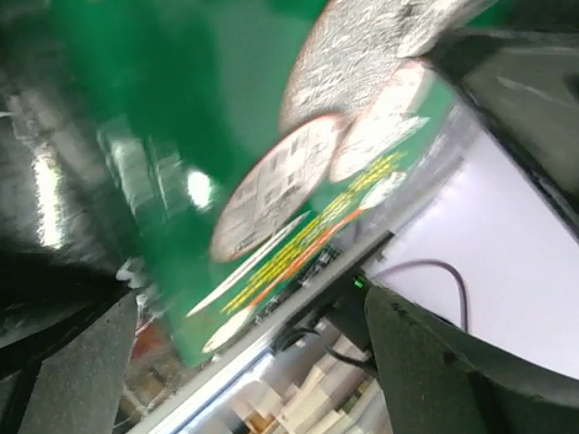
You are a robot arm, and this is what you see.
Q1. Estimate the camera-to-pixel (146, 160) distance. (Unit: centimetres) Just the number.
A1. 10.4

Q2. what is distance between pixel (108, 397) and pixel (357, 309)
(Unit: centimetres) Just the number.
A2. 39.3

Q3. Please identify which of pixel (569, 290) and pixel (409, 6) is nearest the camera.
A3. pixel (409, 6)

